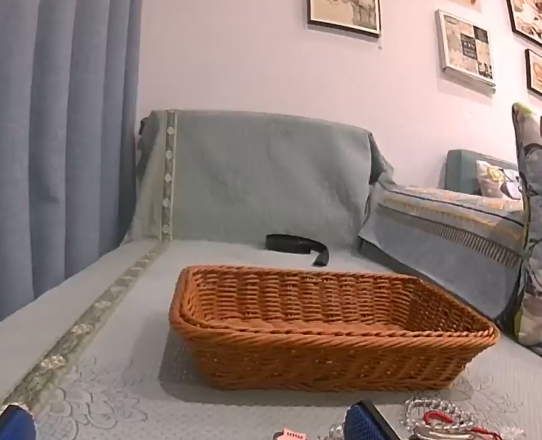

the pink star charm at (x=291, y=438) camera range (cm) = 22
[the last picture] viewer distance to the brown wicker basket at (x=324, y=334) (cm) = 27
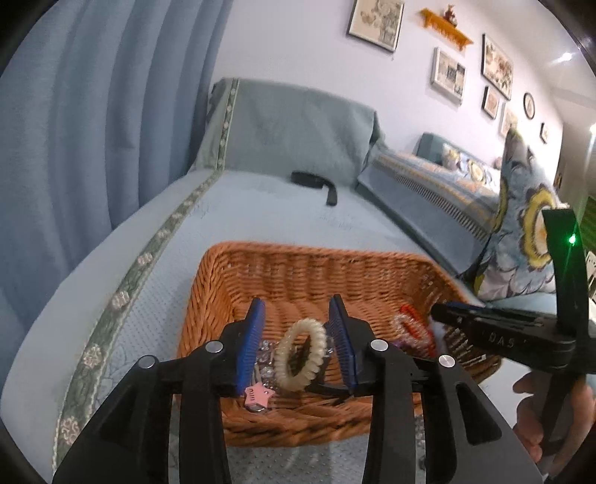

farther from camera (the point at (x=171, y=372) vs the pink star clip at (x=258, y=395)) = pink star clip at (x=258, y=395)
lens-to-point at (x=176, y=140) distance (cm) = 75
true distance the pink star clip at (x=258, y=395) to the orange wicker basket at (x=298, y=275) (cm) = 14
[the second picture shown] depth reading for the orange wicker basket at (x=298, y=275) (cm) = 26
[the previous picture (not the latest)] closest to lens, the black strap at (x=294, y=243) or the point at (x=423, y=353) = point at (x=423, y=353)
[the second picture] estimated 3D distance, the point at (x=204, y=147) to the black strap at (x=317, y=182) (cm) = 52
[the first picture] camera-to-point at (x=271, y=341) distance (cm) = 25
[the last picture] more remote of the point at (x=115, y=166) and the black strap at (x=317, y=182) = black strap at (x=317, y=182)
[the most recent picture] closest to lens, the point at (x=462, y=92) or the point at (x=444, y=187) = point at (x=444, y=187)
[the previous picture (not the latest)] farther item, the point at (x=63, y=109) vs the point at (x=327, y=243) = point at (x=327, y=243)
